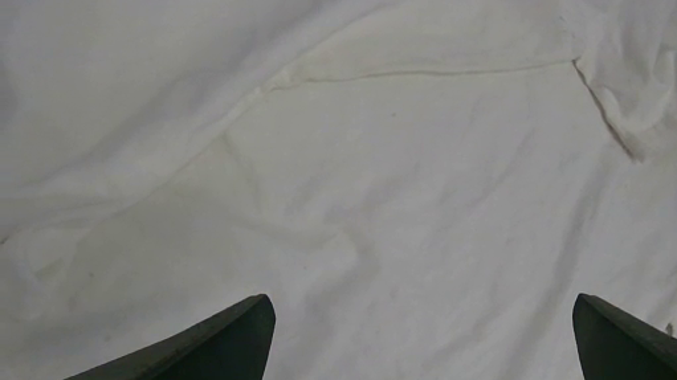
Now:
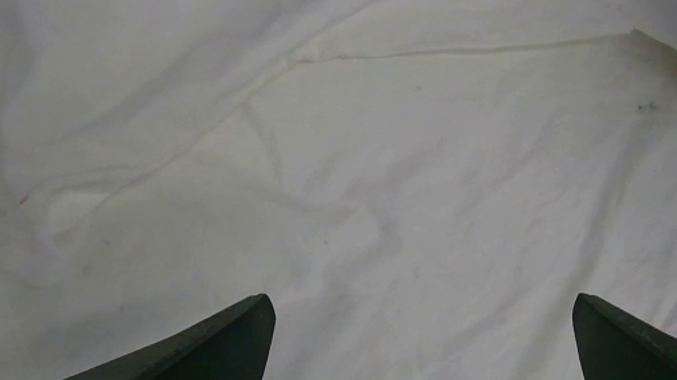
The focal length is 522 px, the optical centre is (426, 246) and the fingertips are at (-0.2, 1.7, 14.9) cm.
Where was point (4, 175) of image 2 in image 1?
out of view
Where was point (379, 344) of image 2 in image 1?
[358, 365]
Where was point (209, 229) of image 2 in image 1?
[191, 259]
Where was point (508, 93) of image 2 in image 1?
[481, 116]
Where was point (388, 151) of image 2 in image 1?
[365, 176]
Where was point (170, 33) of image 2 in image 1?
[148, 71]
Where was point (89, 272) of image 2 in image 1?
[73, 304]
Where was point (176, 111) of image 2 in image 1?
[155, 146]
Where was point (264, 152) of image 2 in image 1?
[242, 182]
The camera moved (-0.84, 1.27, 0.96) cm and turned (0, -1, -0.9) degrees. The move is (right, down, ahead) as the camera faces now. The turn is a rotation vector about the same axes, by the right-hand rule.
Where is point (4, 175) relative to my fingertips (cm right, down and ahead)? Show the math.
Match in image 1: out of view, so can't triangulate
Depth ≈ 21.5 cm
Right of the camera ≈ -17.7 cm
Down from the camera ≈ -3.0 cm
Offset = (right, down, depth) - fingertips = (-17.7, -3.0, 21.5) - (-0.2, 1.7, 14.9) = (-17.5, -4.7, 6.6) cm
Between the fingers? no
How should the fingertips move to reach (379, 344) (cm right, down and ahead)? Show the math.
Match in image 1: (358, 365)
Lens distortion: small
With the camera's turn undone = (358, 365) rotated by (0, 1, 0.9) degrees = (365, 364)
Parallax in y = 364 - 344 = 20 px
Pixels from centre = 364 - 246 = 118 px
Depth = (focal length × move down - pixels from centre × move ahead) / parallax = (522 × 1.27 - 118 × 0.96) / 20 = (662.94 - 113.28) / 20 = 549.66 / 20 = 27.5 cm
Right of the camera = (x - centre x) × depth / focal length = (379 - 426) × 27.5 / 522 = -2.5 cm
Down from the camera = (y - centre y) × depth / focal length = (344 - 246) × 27.5 / 522 = 5.2 cm
Offset = (right, down, depth) - fingertips = (-2.5, 5.2, 27.5) - (-0.2, 1.7, 14.9) = (-2.3, 3.5, 12.6) cm
Between the fingers? no
